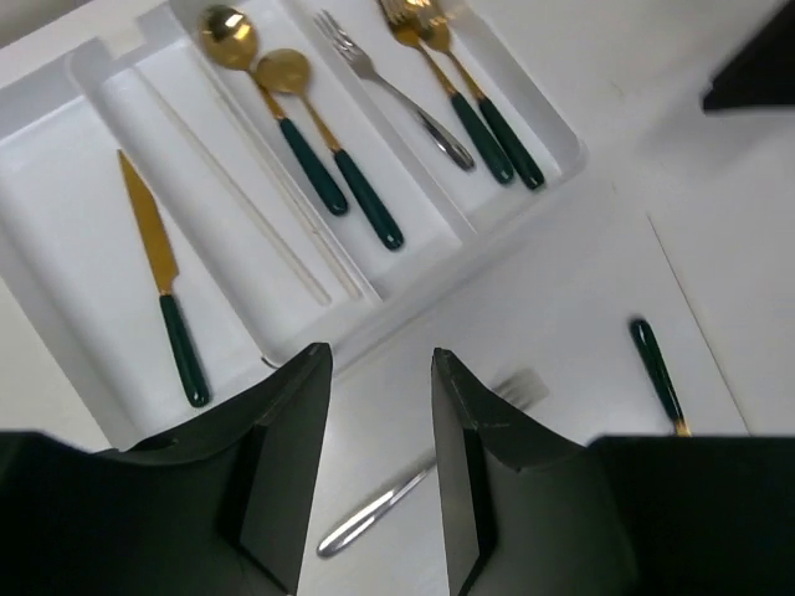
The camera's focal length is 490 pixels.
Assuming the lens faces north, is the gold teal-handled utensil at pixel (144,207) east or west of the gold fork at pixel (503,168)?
West
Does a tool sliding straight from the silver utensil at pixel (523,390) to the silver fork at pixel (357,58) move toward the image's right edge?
No
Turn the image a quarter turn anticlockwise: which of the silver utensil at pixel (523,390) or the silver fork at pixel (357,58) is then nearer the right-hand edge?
The silver utensil
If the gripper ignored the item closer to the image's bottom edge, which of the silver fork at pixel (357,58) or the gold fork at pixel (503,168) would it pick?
The silver fork
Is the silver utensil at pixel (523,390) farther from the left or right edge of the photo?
Left
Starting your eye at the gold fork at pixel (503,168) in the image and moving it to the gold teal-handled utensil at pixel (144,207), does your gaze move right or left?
Left
